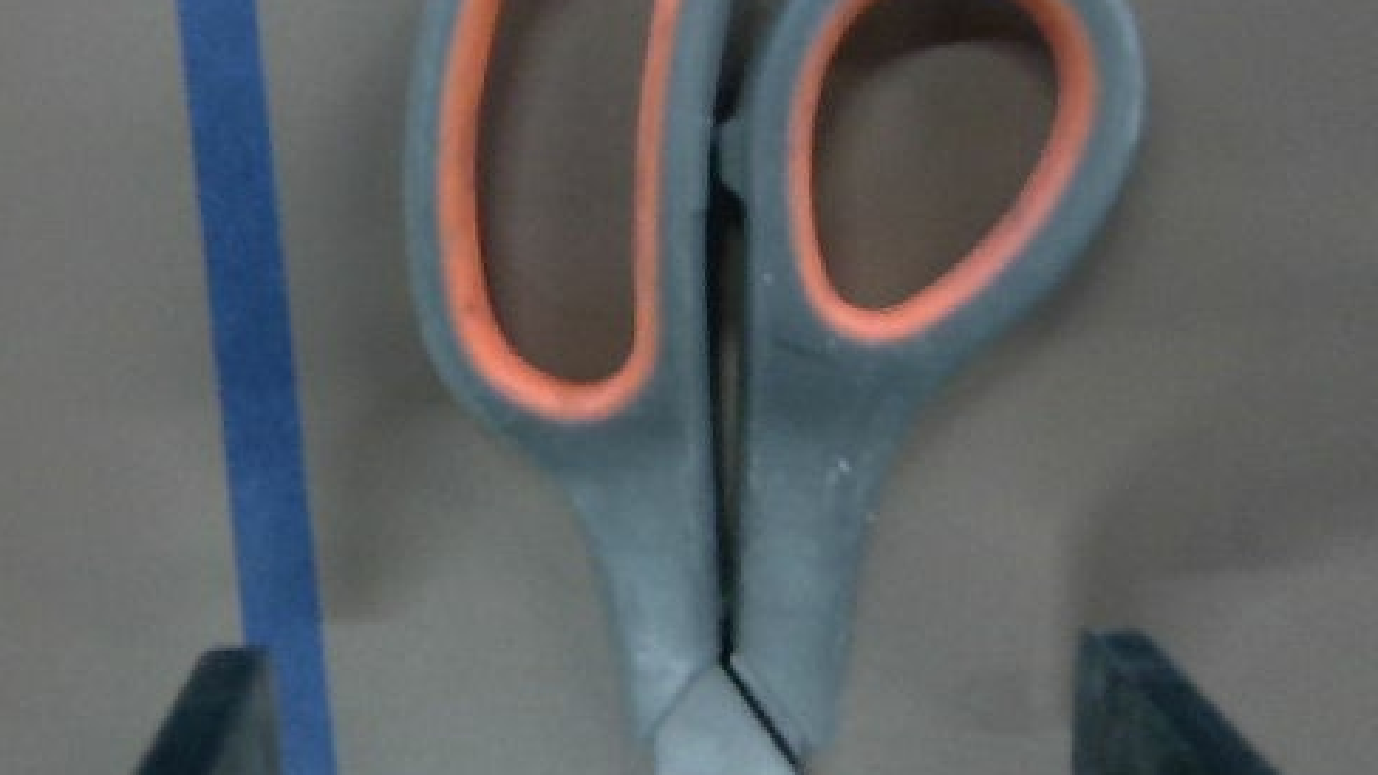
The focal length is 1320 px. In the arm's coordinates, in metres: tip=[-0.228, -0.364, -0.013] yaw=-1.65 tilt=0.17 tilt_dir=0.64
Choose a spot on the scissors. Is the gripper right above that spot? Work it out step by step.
Scissors: at (683, 493)
Spot straight below the gripper: (666, 672)
Error right in the image ≈ 0.003 m
Error up in the image ≈ 0.025 m
Image right, in the arm's axes = (cos(yaw), sin(yaw)) = (cos(-1.65), sin(-1.65)) = (-0.079, -0.997)
Image up, in the arm's axes = (-sin(yaw), cos(yaw)) = (0.997, -0.079)
Move = error right × image right + error up × image up = 0.003 × (-0.079, -0.997) + 0.025 × (0.997, -0.079) = (0.025, -0.005) m
Goal = tip + move = (-0.228, -0.364) + (0.025, -0.005) = (-0.203, -0.369) m
Length of the move = √(0.025² + (-0.005)²) = 0.025 m
Lined up (within 0.02 m)? 0.025 ≥ 0.02, so no
